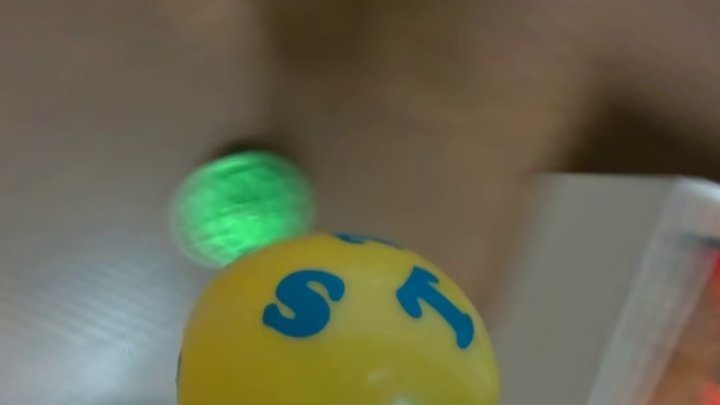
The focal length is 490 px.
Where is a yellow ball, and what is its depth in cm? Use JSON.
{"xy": [338, 370], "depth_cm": 6.4}
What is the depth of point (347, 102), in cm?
25.5
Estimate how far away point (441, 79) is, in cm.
26.3
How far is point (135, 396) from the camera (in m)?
0.259
